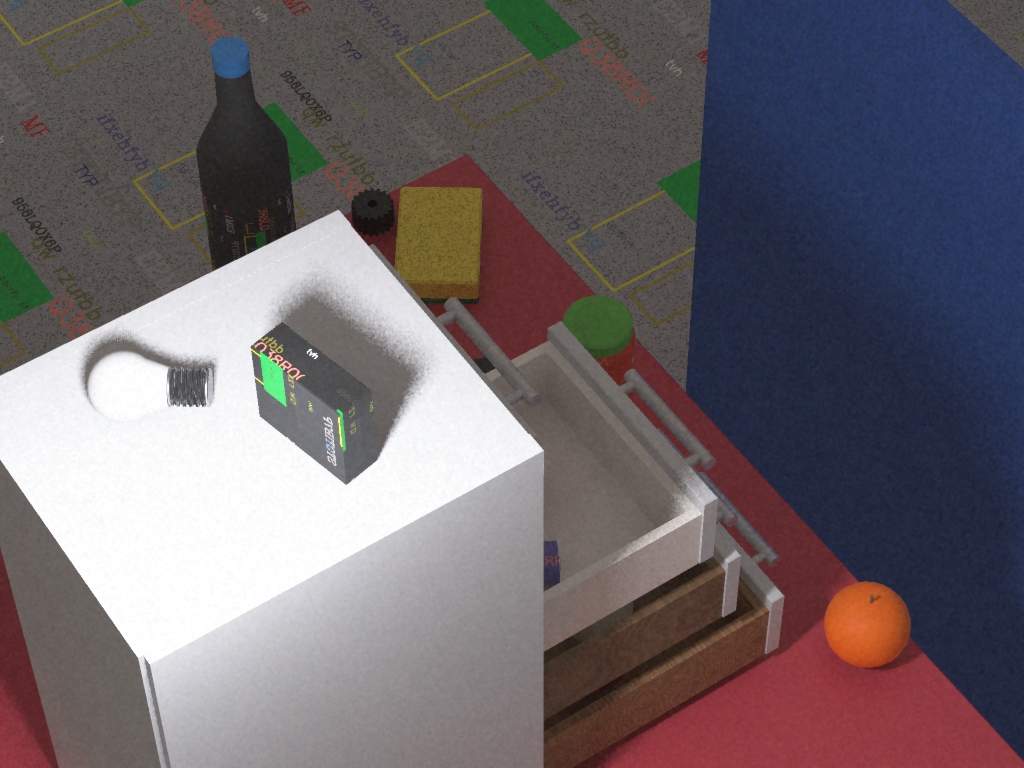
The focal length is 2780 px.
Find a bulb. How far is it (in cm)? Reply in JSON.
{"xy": [144, 386], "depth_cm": 172.9}
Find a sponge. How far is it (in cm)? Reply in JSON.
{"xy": [440, 242], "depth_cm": 244.9}
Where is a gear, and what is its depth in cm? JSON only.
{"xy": [372, 212], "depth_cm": 248.1}
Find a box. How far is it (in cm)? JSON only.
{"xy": [314, 403], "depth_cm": 168.5}
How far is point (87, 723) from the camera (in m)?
1.91
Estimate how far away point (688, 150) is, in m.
3.41
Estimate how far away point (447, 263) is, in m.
2.43
